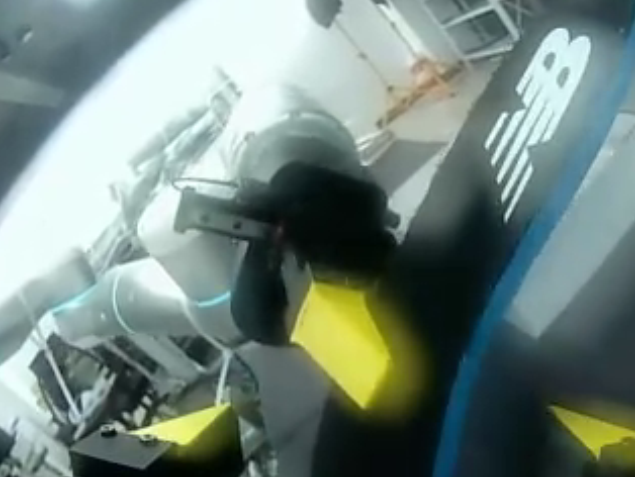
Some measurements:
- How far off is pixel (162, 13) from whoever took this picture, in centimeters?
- roughly 395 centimeters
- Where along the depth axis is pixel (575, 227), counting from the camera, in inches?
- roughly 15 inches
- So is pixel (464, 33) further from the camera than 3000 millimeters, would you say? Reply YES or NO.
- YES
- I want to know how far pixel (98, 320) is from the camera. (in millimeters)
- roughly 544 millimeters
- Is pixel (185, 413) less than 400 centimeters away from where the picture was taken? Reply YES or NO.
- YES
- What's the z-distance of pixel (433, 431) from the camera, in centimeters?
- roughly 9 centimeters
